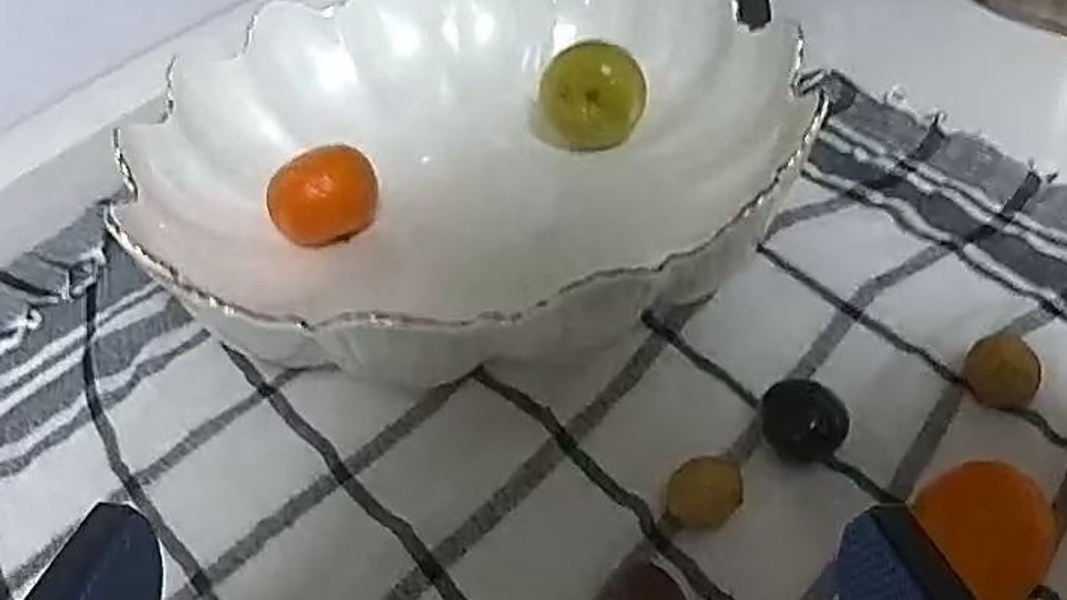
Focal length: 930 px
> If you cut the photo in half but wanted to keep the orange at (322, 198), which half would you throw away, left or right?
Right.
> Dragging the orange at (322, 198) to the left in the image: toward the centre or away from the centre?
Away from the centre.
